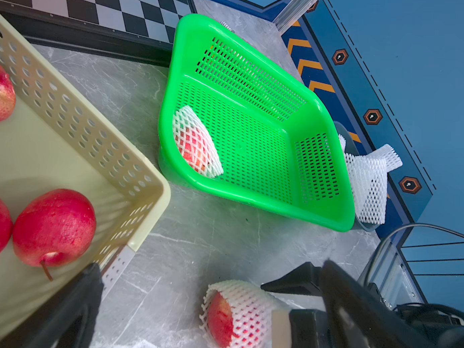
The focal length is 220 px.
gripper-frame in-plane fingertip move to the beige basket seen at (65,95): left: 136 millimeters / up: 34 millimeters
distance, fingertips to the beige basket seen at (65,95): 200 millimeters
